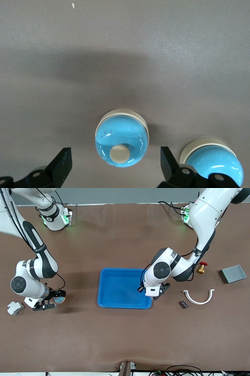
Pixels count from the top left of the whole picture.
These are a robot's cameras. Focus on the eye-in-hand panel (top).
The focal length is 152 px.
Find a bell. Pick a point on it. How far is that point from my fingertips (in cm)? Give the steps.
Where the fingertips would meet: pixel (116, 149), depth ≈ 16.4 cm
Bell: pixel (121, 143), depth ≈ 15.0 cm
Forward = object depth − fingertip depth = 15.0 − 16.4 = -1.4 cm
Right of the fingertips ≈ 0.7 cm
Down from the fingertips ≈ -1.2 cm
Distance = √(forward² + right² + down²) = √((-1.4)² + 0.7² + (-1.2)²) = 2.0 cm
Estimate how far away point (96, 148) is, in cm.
16.2
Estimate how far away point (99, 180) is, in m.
0.207
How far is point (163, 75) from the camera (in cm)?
16.8
